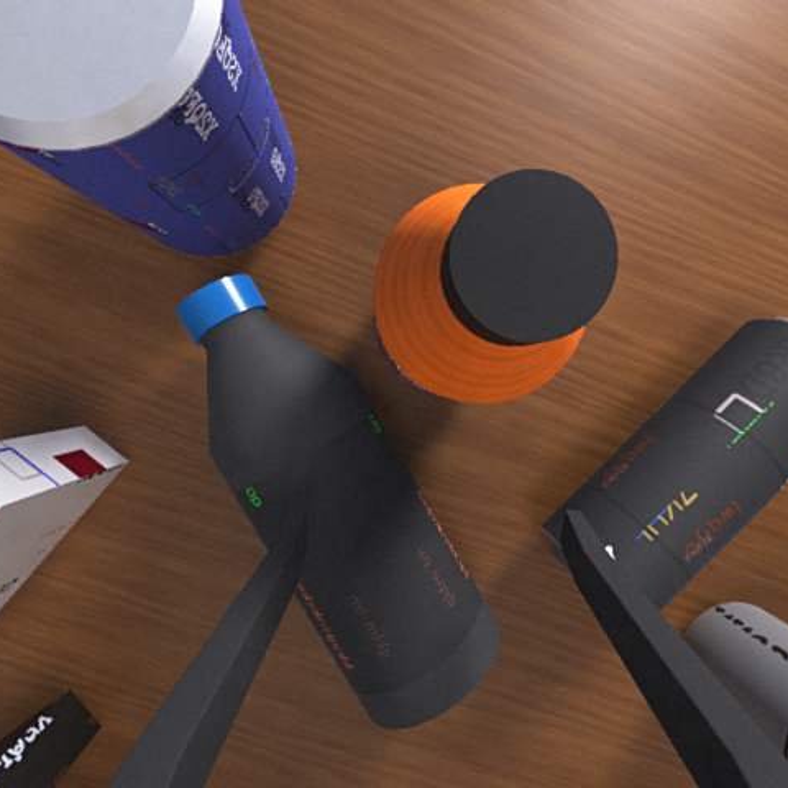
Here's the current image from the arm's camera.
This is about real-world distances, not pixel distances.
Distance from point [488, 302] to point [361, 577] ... 0.11 metres
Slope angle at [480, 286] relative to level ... 0°
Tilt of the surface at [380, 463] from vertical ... 38°
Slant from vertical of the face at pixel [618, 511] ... 41°
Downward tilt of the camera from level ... 87°
